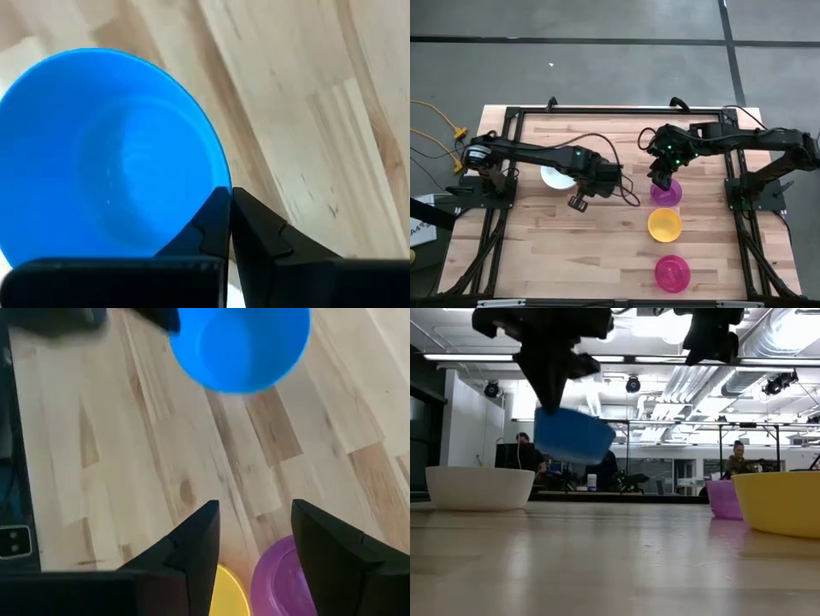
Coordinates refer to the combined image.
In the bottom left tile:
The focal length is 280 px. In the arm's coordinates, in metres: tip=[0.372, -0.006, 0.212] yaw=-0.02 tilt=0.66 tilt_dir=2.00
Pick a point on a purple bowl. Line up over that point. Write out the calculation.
Purple bowl: pixel (284, 578)
Spot straight below the gripper: (306, 522)
Gap right in the image ≈ -0.027 m
Gap up in the image ≈ -0.061 m
Image right, in the arm's axes = (cos(yaw), sin(yaw)) = (cos(-0.02), sin(-0.02)) = (1.000, -0.020)
Image up, in the arm's axes = (-sin(yaw), cos(yaw)) = (0.020, 1.000)
Move = gap right · image right + gap up · image up = -0.027 · (1.000, -0.020) + (-0.061) · (0.020, 1.000) = (-0.028, -0.060) m
Goal = tip + move = (0.372, -0.006) + (-0.028, -0.060) = (0.344, -0.066) m
Distance to move = √((-0.028)² + (-0.060)²) = 0.066 m
Lined up before moving (within 0.02 m)? 0.066 ≥ 0.02, so no
